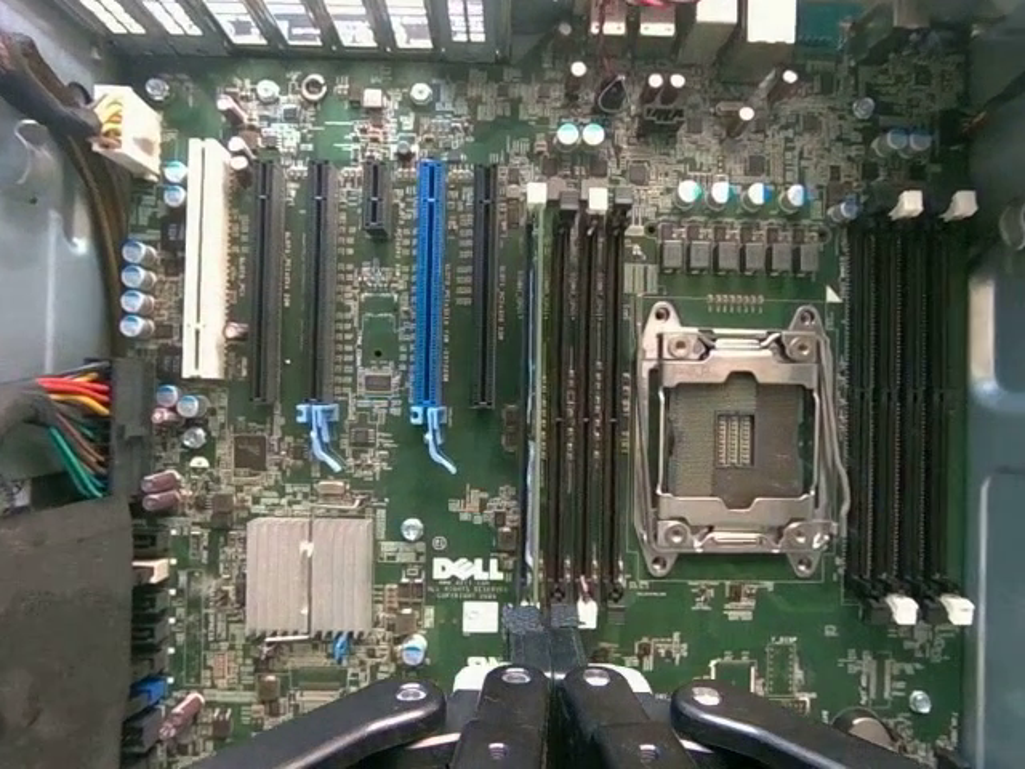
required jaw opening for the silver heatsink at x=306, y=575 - 4.4 cm
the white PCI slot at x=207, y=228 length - 8.6 cm
